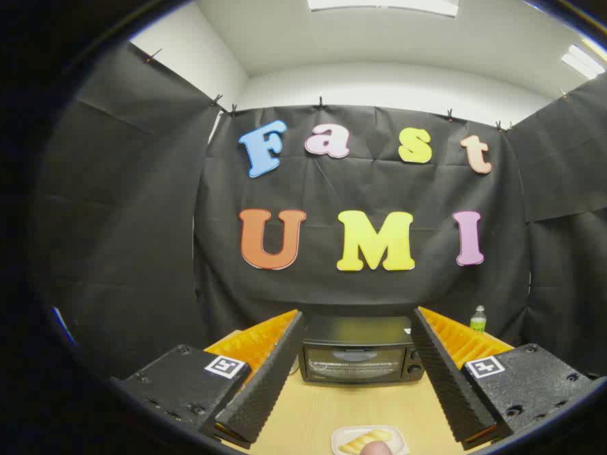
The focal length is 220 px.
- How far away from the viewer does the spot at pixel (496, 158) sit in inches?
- 34.5 inches.
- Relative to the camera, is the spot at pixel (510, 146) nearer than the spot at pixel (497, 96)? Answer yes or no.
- Yes.
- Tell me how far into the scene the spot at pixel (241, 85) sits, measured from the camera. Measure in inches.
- 76.3 inches.
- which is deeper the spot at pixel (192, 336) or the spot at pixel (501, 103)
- The spot at pixel (501, 103).
